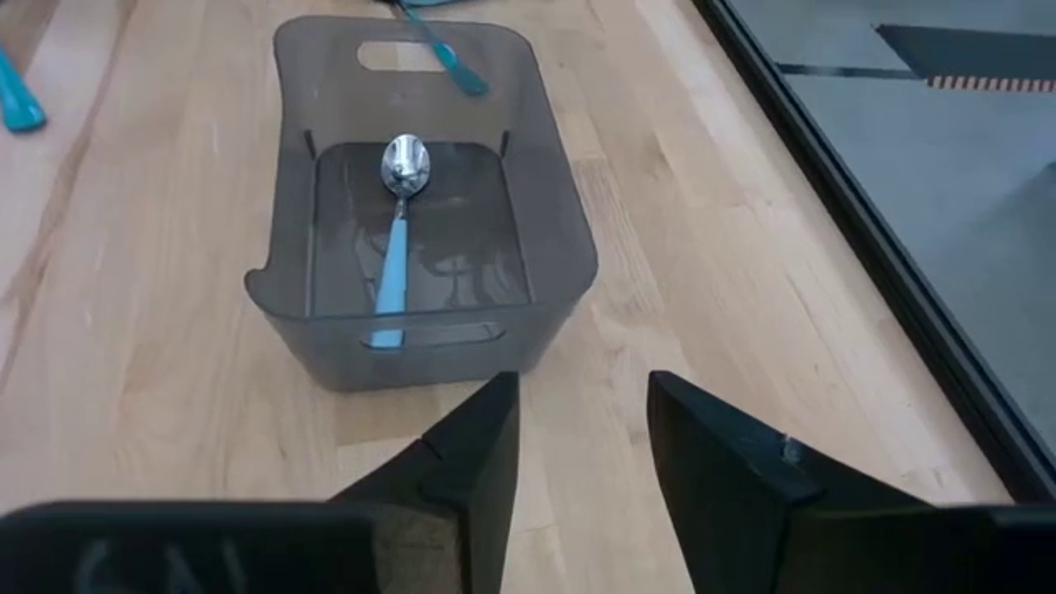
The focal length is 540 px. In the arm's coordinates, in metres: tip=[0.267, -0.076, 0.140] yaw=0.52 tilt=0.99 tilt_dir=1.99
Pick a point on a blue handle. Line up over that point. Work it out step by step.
Blue handle: pixel (23, 114)
Going straight down, the gripper lands at: (503, 544)
Gap right in the image ≈ -0.292 m
Gap up in the image ≈ 0.220 m
Image right, in the arm's axes = (cos(yaw), sin(yaw)) = (cos(0.52), sin(0.52)) = (0.868, 0.497)
Image up, in the arm's axes = (-sin(yaw), cos(yaw)) = (-0.497, 0.868)
Move = gap right × image right + gap up × image up = -0.292 × (0.868, 0.497) + 0.220 × (-0.497, 0.868) = (-0.363, 0.046) m
Target = tip + move = (0.267, -0.076) + (-0.363, 0.046) = (-0.096, -0.030) m
Length of the move = √((-0.363)² + 0.046²) = 0.366 m
Lined up before the move (within 0.02 m)? 0.366 ≥ 0.02, so no
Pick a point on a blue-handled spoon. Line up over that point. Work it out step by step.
Blue-handled spoon: pixel (405, 159)
Going straight down, the gripper lands at: (503, 544)
Gap right in the image ≈ -0.070 m
Gap up in the image ≈ 0.212 m
Image right, in the arm's axes = (cos(yaw), sin(yaw)) = (cos(0.52), sin(0.52)) = (0.868, 0.497)
Image up, in the arm's axes = (-sin(yaw), cos(yaw)) = (-0.497, 0.868)
Move = gap right × image right + gap up × image up = -0.070 × (0.868, 0.497) + 0.212 × (-0.497, 0.868) = (-0.166, 0.149) m
Target = tip + move = (0.267, -0.076) + (-0.166, 0.149) = (0.101, 0.073) m
Length of the move = √((-0.166)² + 0.149²) = 0.223 m
Lined up before the move (within 0.02 m)? 0.223 ≥ 0.02, so no
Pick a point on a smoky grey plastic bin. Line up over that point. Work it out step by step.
Smoky grey plastic bin: pixel (504, 256)
Going straight down, the gripper lands at: (503, 544)
Gap right in the image ≈ -0.005 m
Gap up in the image ≈ 0.158 m
Image right, in the arm's axes = (cos(yaw), sin(yaw)) = (cos(0.52), sin(0.52)) = (0.868, 0.497)
Image up, in the arm's axes = (-sin(yaw), cos(yaw)) = (-0.497, 0.868)
Move = gap right × image right + gap up × image up = -0.005 × (0.868, 0.497) + 0.158 × (-0.497, 0.868) = (-0.083, 0.135) m
Target = tip + move = (0.267, -0.076) + (-0.083, 0.135) = (0.184, 0.059) m
Length of the move = √((-0.083)² + 0.135²) = 0.158 m
Lined up before the move (within 0.02 m)? 0.158 ≥ 0.02, so no
